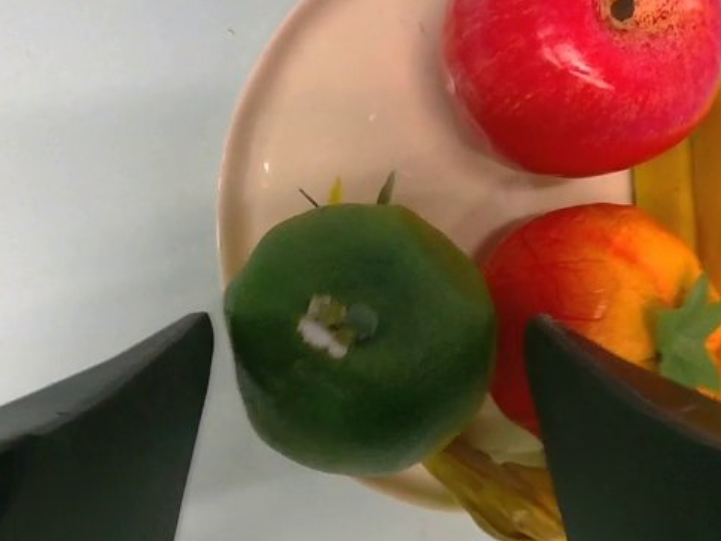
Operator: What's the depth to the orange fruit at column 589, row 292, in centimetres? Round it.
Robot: 16 cm.
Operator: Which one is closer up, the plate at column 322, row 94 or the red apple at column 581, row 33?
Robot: The red apple.
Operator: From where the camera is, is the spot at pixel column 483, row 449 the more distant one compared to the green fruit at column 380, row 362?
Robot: Yep.
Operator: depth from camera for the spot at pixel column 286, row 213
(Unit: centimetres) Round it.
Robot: 20 cm.
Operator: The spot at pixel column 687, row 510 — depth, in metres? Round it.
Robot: 0.07 m.
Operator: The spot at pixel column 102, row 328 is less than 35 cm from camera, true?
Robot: Yep.
